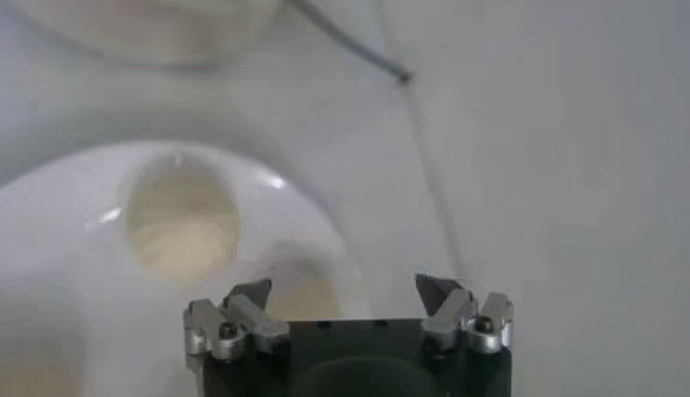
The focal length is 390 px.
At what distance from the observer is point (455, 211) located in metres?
0.482

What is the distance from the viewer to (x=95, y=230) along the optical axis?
10.48 inches

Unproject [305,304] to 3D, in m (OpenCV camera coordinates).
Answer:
(-0.034, 0.092, 0.338)

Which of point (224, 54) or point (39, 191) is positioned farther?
point (224, 54)

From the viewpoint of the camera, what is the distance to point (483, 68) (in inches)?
22.89

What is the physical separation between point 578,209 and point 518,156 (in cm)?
11.8

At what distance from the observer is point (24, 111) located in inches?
10.59

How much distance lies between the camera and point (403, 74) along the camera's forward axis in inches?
19.61

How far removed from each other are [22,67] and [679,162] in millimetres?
806

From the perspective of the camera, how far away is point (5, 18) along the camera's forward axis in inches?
10.97

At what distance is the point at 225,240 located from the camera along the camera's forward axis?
318 millimetres

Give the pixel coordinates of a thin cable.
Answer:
(345, 41)

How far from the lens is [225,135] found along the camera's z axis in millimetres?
345

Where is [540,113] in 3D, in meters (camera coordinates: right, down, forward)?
(0.291, -0.126, 0.590)

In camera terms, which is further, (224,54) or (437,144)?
(437,144)

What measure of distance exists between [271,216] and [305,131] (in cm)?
10.0

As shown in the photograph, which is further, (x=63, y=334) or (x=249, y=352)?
(x=63, y=334)

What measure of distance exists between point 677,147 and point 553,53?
23.7 cm
